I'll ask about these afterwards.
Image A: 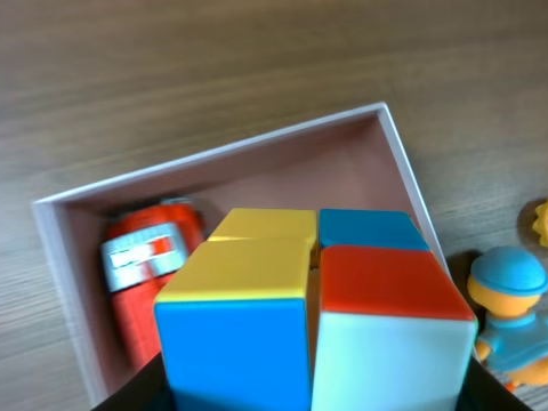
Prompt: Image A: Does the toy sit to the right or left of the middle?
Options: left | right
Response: right

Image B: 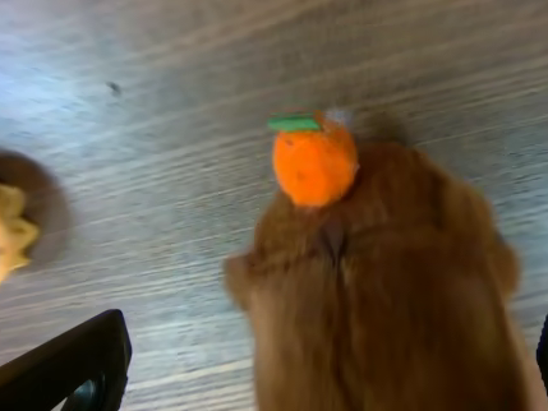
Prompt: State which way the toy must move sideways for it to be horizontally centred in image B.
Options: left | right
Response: left

